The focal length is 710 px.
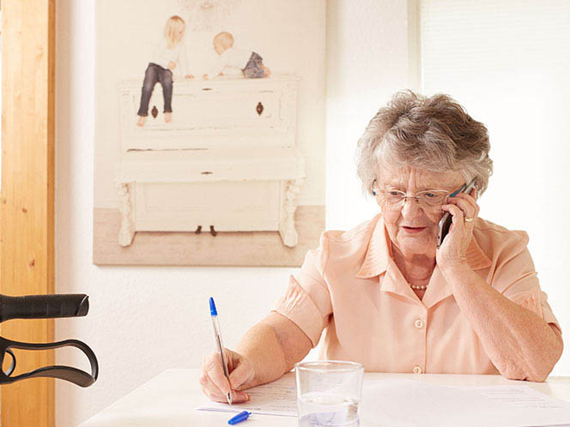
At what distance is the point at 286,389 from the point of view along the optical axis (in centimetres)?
127

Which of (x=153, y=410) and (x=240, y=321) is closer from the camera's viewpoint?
(x=153, y=410)

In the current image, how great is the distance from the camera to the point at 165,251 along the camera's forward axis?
9.08ft

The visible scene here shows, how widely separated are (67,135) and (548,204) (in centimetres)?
191

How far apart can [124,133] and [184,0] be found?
0.57m

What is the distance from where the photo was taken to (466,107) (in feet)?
9.29

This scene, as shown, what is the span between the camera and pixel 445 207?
168 cm

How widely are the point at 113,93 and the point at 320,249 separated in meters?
1.38

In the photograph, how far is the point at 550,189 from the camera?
2.82m

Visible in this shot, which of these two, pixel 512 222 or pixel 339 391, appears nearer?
pixel 339 391

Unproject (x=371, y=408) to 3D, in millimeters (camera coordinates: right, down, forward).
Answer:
(122, 278, 1023)

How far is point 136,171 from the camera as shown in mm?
2769

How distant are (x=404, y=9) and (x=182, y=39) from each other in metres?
0.86

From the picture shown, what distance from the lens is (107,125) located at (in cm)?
279

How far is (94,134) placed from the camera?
280cm

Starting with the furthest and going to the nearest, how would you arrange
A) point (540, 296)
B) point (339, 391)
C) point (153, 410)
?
point (540, 296), point (153, 410), point (339, 391)

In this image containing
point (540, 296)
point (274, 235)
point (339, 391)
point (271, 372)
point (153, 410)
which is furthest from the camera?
point (274, 235)

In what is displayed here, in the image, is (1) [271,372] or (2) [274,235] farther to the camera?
(2) [274,235]

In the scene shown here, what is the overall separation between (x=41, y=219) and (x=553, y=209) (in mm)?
2000

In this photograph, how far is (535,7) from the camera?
9.31ft

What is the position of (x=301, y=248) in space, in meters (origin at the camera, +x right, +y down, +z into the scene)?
(0.06, 0.13, 2.71)

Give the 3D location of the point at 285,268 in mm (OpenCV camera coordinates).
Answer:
(0, 212, 2728)

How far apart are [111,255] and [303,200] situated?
0.79 meters
